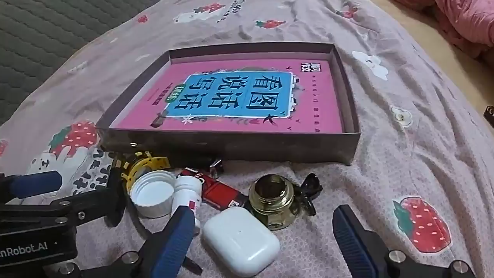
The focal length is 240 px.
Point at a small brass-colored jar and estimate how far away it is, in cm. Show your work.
Pixel: (275, 205)
Edges: (252, 208), (295, 195)
Size in the image = √((295 − 252)² + (208 − 195)²) = 45 px
Real size ≈ 3.6 cm
Depth = focal length × real size / size in the image = 240 × 3.6 / 45 = 19.2 cm
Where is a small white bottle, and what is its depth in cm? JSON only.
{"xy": [187, 189], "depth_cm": 19.5}
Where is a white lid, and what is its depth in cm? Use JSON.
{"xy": [152, 191], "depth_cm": 22.0}
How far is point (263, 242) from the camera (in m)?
0.165
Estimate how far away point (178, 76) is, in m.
0.372
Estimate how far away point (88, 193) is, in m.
0.121
